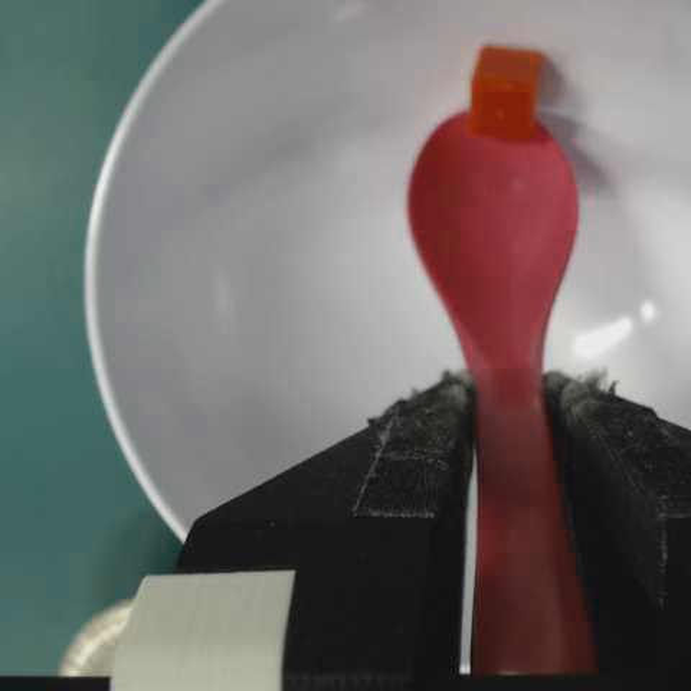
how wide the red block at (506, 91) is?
approx. 14 millimetres

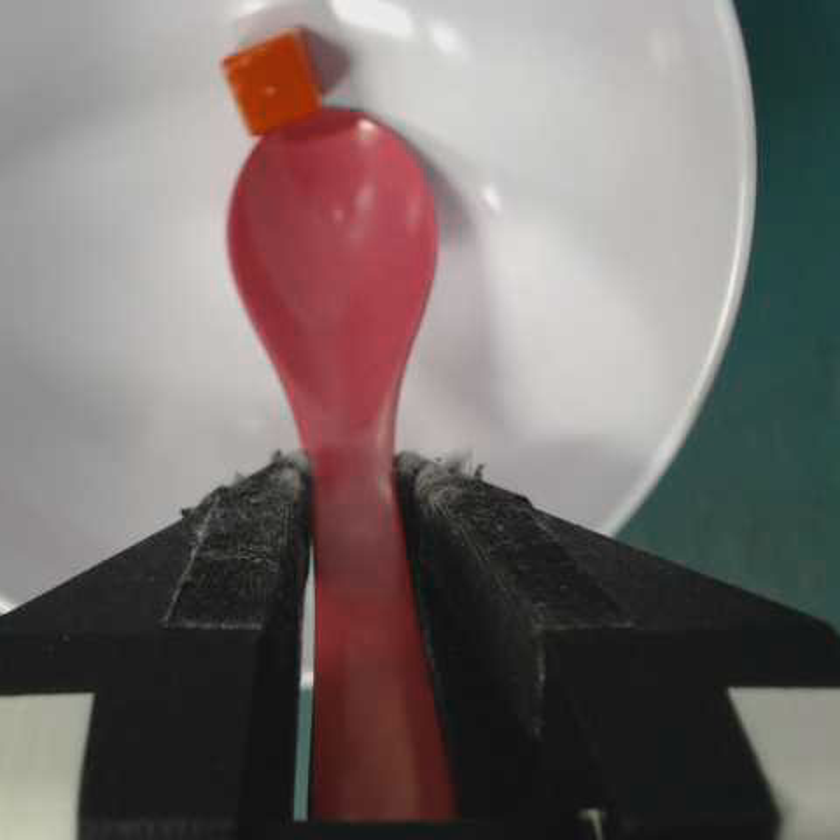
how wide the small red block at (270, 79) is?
approx. 15 millimetres

